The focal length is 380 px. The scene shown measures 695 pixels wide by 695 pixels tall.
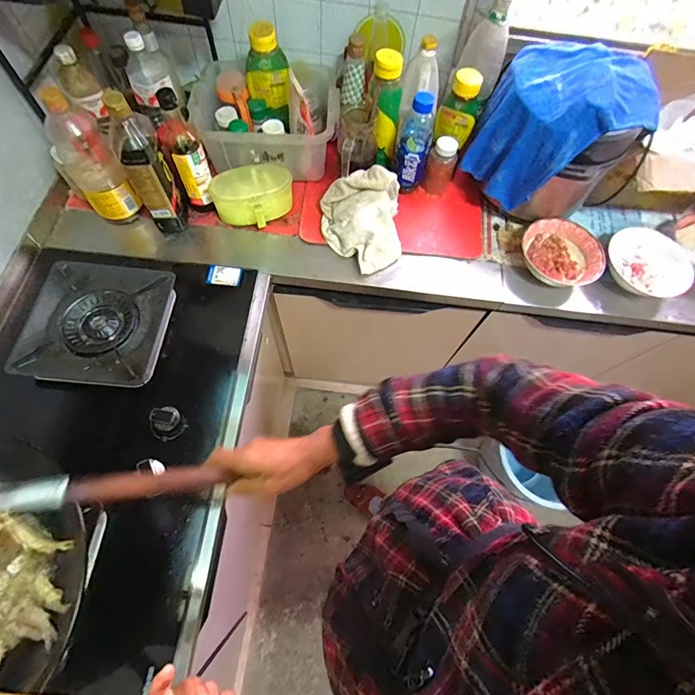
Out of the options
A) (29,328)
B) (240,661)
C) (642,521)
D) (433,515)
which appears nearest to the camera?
(642,521)

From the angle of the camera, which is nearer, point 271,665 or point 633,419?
point 633,419

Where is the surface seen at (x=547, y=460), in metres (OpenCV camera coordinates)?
(0.152, 0.086, 0.292)

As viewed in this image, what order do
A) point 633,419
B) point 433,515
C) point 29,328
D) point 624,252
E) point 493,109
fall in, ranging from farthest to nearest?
point 624,252 → point 493,109 → point 29,328 → point 433,515 → point 633,419

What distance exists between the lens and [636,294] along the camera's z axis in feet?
2.56

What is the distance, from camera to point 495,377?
15.18 inches

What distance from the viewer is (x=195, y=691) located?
32.4 centimetres

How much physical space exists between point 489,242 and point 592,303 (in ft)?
0.81

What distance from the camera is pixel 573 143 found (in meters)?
0.66

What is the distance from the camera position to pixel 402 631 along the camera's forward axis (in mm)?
397

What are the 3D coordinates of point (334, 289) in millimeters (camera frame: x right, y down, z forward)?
(-28, -124, 816)

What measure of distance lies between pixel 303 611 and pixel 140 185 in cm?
117.8

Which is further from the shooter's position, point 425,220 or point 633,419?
point 425,220

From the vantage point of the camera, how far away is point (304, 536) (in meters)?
1.21

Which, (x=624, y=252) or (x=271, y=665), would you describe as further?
(x=271, y=665)

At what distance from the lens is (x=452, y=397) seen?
40.1 cm

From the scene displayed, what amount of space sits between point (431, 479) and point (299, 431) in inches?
31.44

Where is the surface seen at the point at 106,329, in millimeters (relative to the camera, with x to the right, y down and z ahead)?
(-427, -32, 680)

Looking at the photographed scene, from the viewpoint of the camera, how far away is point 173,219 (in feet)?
2.57

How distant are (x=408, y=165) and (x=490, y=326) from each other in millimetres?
652

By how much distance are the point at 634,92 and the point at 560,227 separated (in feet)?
0.80

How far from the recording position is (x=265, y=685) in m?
1.03

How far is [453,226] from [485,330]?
0.52 meters
